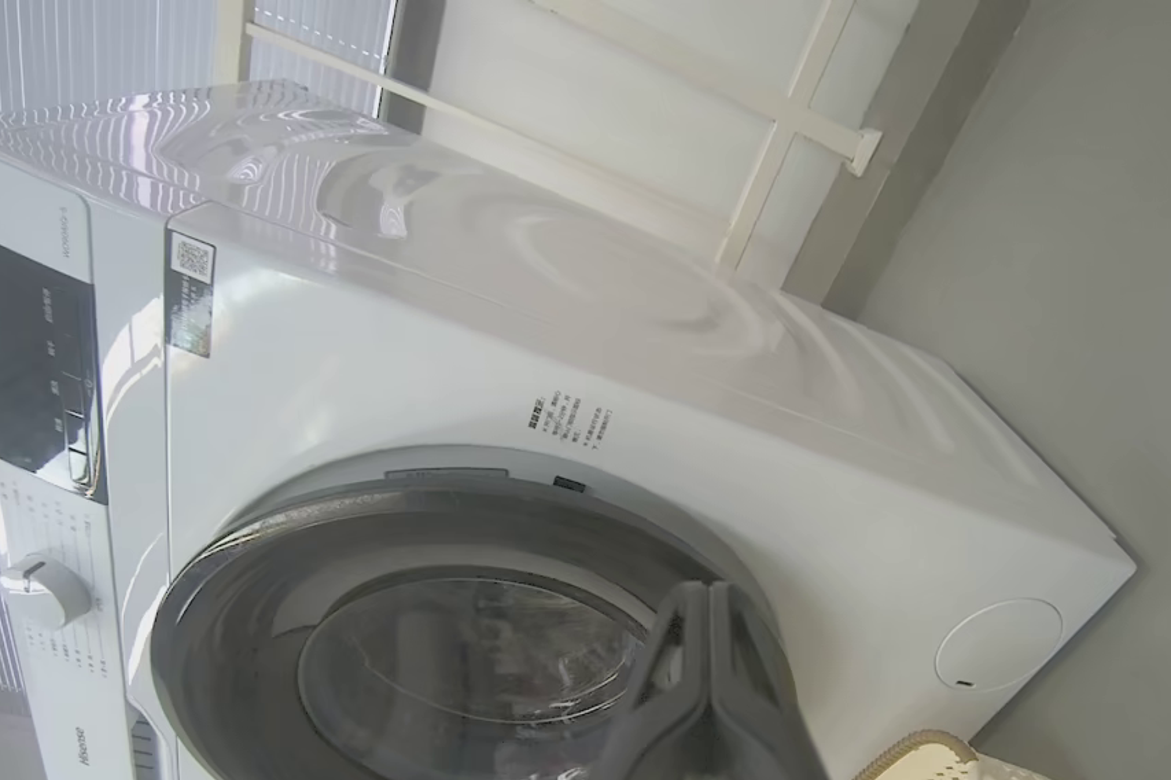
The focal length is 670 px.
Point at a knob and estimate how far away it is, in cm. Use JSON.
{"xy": [47, 592], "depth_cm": 44.3}
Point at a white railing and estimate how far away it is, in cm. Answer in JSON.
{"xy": [784, 107], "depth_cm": 97.9}
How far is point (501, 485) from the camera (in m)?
0.377
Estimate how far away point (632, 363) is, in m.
0.408
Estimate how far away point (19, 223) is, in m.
0.332
